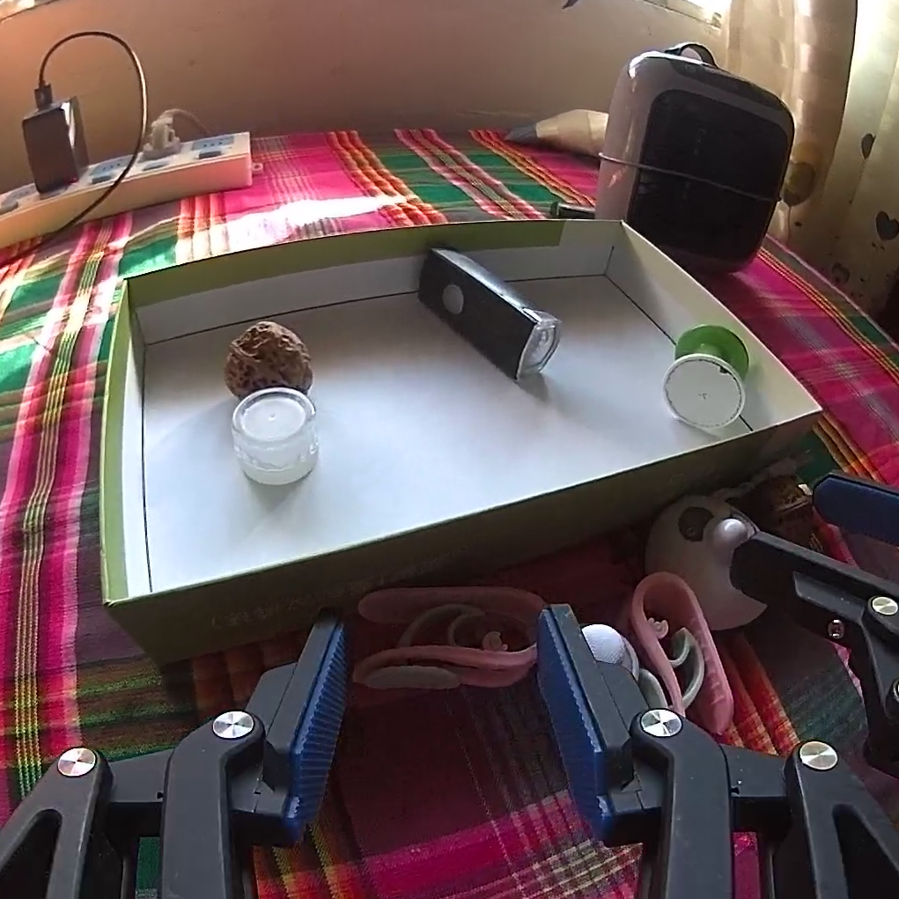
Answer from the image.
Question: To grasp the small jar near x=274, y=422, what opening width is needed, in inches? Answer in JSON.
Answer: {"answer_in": 1.0}

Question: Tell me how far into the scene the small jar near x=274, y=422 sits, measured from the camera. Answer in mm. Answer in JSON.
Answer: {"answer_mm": 159}

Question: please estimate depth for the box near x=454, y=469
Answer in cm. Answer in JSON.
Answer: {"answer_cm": 17.8}

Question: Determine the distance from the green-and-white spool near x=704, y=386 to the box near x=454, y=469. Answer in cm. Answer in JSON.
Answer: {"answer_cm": 10.3}

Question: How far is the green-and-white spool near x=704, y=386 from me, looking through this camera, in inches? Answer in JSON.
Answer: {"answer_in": 7.5}

